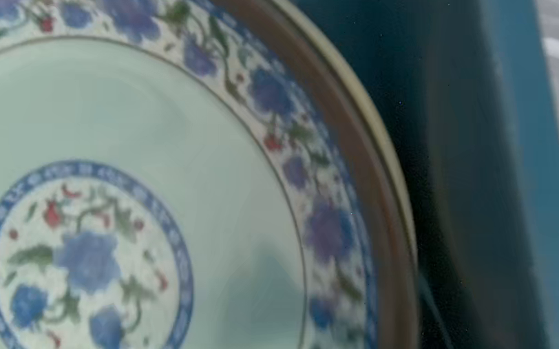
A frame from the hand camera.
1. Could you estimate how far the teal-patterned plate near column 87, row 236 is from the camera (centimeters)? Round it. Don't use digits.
Eleven centimetres.
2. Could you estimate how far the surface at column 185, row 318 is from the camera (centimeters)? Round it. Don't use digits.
Eleven centimetres.
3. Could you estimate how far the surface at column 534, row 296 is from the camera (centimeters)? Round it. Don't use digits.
Six centimetres.
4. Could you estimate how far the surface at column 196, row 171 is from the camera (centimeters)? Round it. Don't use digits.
Eleven centimetres.
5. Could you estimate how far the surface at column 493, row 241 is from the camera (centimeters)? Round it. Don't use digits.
Seven centimetres.
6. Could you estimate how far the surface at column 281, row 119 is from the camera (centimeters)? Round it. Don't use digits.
Ten centimetres.
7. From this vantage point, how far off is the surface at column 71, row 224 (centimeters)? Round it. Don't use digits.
Eleven centimetres.
